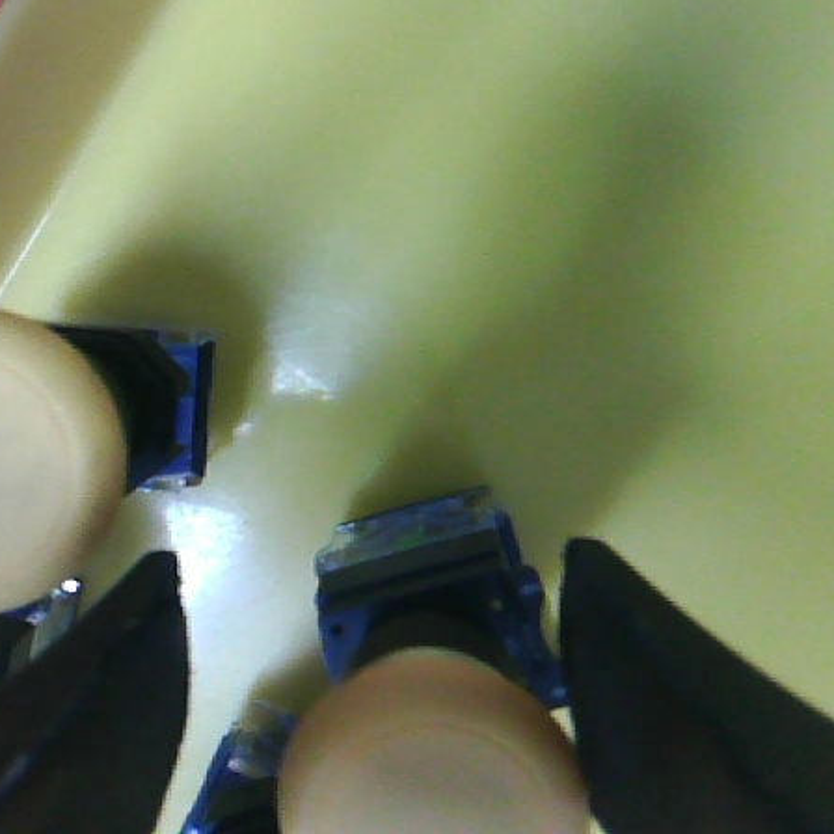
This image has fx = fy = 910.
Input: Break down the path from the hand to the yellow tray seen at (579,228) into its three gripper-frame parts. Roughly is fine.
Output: 40 millimetres right, 34 millimetres up and 79 millimetres forward
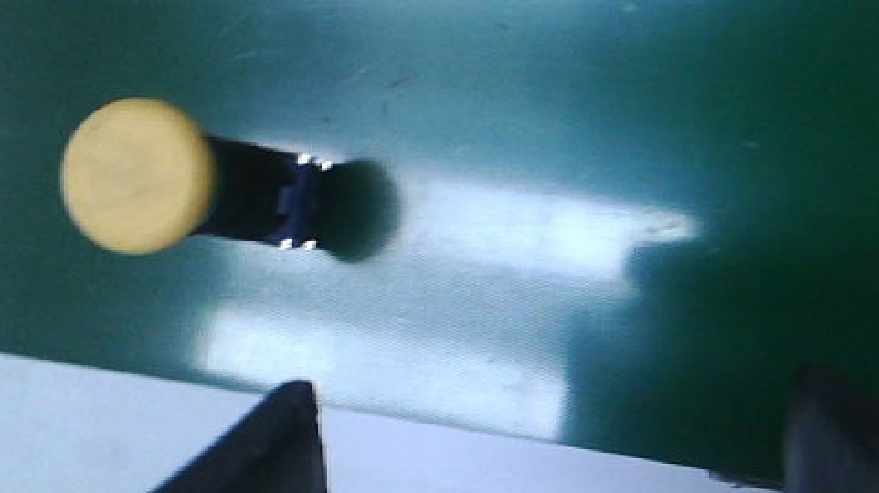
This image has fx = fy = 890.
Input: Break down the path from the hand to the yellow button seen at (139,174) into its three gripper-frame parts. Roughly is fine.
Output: 78 millimetres left, 17 millimetres up and 60 millimetres forward
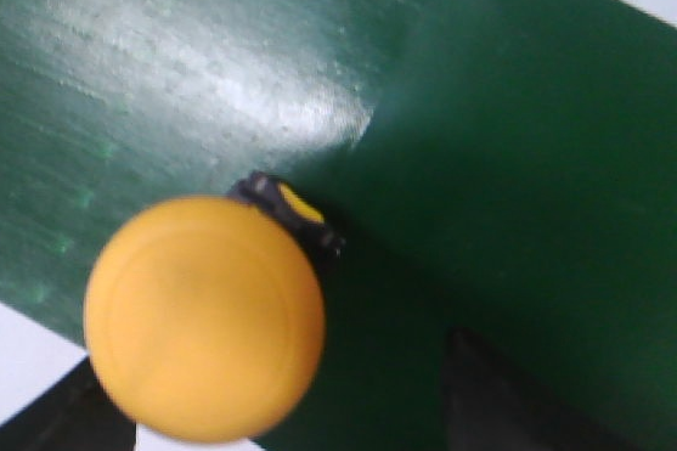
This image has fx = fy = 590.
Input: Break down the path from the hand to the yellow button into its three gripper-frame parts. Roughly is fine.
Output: 12 millimetres left, 31 millimetres up and 31 millimetres back
